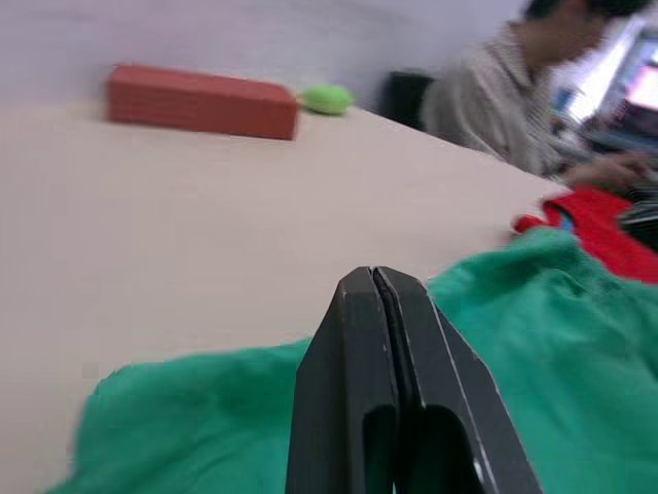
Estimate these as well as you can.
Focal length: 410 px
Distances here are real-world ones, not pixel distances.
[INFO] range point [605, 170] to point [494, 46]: 416 millimeters
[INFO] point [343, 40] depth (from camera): 780 millimeters
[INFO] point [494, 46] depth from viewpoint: 994 millimeters
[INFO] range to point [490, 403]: 61 millimeters
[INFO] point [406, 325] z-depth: 68 millimeters
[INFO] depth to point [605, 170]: 1002 millimeters
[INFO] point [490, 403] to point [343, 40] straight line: 833 millimeters
